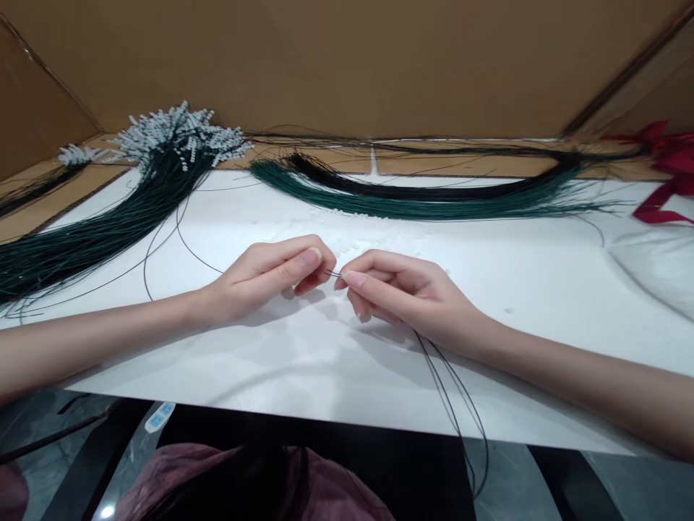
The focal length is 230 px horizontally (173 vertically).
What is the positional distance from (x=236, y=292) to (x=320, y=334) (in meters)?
0.092

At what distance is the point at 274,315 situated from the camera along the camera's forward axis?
198 millimetres

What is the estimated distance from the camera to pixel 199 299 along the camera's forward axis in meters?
0.152

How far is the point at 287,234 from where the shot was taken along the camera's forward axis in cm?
27.0

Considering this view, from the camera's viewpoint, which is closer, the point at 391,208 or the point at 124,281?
the point at 124,281

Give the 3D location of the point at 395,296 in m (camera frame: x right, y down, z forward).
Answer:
(0.029, 0.030, 0.148)

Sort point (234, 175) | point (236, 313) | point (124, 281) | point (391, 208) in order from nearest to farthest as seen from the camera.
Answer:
1. point (236, 313)
2. point (124, 281)
3. point (391, 208)
4. point (234, 175)

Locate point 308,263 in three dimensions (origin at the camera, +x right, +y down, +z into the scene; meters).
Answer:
(-0.026, 0.002, 0.145)

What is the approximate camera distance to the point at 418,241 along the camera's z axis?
28.3 cm

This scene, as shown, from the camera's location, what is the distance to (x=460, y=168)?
403 millimetres

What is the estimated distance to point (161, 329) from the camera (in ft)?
0.473

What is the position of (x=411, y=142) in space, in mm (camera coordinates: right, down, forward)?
(116, -294, 463)

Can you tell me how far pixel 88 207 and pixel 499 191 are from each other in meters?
0.580

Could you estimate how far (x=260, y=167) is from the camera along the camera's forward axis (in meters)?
0.355

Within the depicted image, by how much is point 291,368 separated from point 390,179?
356 millimetres

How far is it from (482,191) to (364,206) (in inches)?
6.84

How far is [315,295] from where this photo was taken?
21.7 centimetres

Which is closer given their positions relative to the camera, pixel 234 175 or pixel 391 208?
pixel 391 208

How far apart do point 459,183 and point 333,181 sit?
18.7cm

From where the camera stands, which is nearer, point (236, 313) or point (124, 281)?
point (236, 313)

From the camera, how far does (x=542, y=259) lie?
0.278m

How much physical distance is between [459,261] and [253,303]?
0.218 m

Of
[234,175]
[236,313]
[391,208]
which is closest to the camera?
[236,313]
